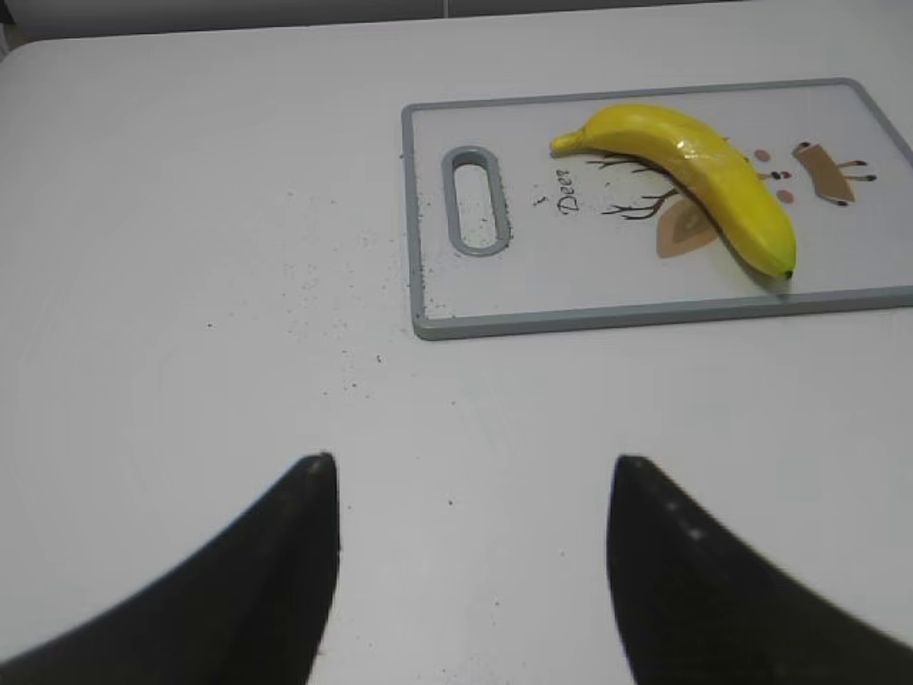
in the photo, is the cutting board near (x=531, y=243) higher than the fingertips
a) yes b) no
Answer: a
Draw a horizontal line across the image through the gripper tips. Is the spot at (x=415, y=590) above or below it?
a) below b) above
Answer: a
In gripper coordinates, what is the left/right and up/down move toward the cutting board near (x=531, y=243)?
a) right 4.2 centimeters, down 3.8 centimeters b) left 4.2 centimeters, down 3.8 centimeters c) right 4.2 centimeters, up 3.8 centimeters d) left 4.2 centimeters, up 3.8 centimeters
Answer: a
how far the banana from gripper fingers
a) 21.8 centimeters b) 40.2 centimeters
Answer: b
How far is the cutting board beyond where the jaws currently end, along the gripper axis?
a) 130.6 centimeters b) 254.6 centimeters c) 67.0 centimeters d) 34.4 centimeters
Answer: d
